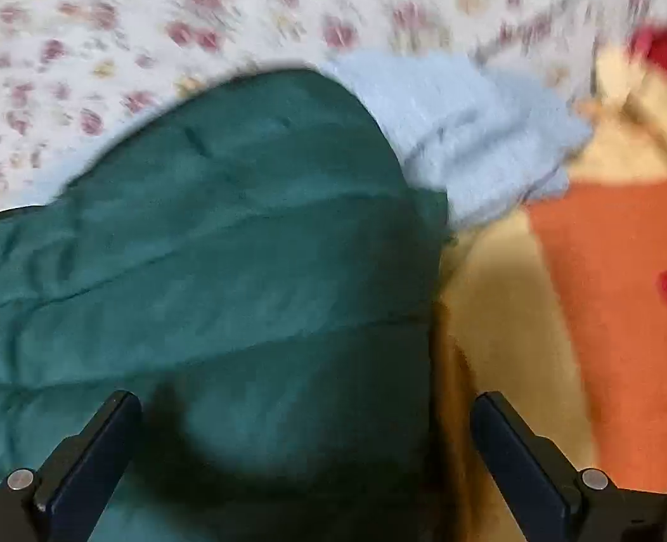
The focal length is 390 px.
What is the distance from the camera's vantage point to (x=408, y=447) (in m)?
0.11

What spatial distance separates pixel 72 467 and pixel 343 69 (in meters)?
0.31

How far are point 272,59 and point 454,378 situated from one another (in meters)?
0.29

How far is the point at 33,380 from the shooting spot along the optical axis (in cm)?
13.2

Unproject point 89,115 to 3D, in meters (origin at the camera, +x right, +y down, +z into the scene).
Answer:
(-0.250, -0.166, 0.328)

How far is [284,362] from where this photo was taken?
11.7 centimetres

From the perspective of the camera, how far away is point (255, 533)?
0.09 meters

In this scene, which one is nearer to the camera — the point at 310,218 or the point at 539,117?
the point at 310,218

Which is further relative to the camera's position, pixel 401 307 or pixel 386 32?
pixel 386 32

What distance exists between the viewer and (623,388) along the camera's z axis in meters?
0.15

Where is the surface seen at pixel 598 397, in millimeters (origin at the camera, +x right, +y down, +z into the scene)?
(127, 58, 148)

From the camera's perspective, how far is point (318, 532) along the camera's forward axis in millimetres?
90

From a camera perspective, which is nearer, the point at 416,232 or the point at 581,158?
the point at 416,232

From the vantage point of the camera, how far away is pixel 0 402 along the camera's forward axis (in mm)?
126

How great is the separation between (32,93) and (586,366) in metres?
0.56

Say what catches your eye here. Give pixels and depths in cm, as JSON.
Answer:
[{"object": "jacket", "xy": [183, 240], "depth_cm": 14.9}, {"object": "blanket", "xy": [633, 278], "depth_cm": 18.5}]

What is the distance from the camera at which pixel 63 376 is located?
13.1 centimetres

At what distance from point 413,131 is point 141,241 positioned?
0.18m
